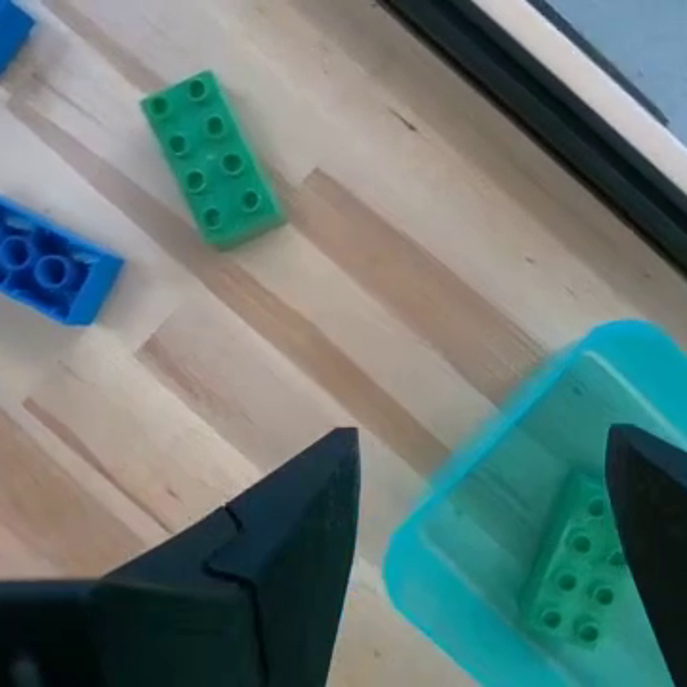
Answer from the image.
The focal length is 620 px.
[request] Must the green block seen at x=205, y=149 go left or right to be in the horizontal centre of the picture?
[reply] right
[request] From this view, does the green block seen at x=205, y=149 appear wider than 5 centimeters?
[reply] no
